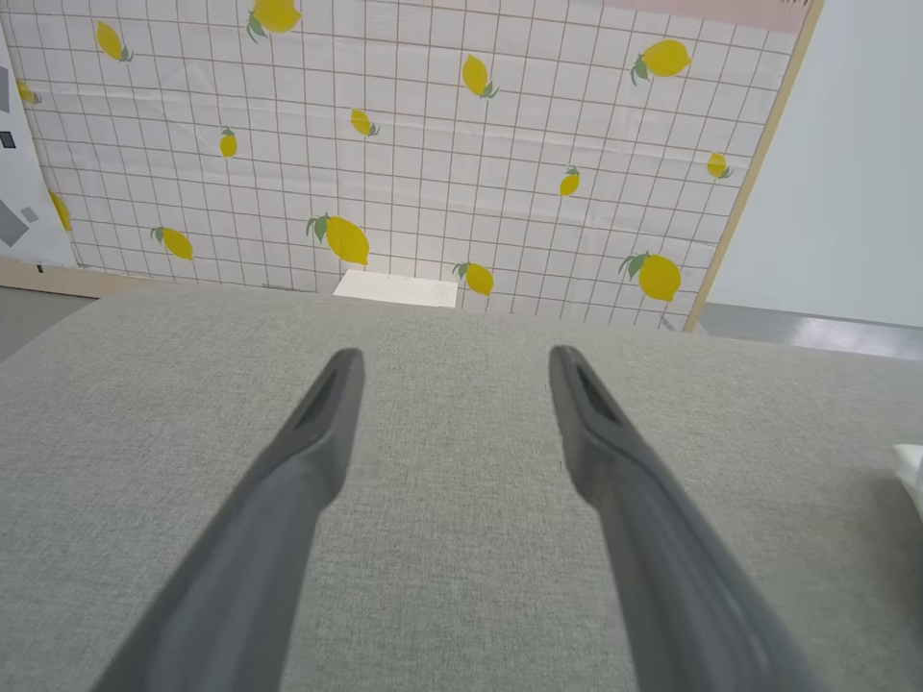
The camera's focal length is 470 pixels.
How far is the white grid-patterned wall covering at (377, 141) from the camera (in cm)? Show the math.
Real size ~ 119.4 cm
Endpoints: (29, 106), (744, 178)
Size in pixels = sqrt((744 - 29)**2 + (178 - 106)**2) = 719 px
Depth = focal length * real size / size in pixels = 470 * 119.4 / 719 = 78.1 cm
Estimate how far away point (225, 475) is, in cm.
23.0
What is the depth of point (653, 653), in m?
0.059
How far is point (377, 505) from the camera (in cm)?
21.9
